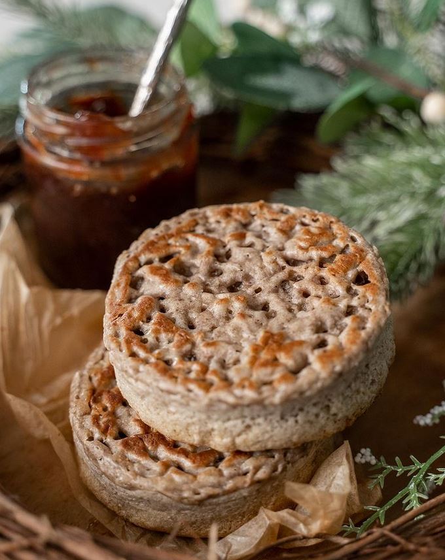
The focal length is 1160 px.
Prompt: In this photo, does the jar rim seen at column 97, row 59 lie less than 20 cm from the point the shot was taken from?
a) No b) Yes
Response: a)

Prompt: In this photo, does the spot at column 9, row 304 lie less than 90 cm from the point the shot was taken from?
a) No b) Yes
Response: b)

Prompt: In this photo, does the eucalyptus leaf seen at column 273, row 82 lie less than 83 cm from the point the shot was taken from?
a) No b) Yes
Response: b)

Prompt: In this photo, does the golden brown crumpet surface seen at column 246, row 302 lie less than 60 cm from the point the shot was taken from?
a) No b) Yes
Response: b)

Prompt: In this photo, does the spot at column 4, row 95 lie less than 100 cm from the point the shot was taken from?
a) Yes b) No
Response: a)

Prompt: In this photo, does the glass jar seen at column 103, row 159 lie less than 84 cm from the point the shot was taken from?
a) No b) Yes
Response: b)

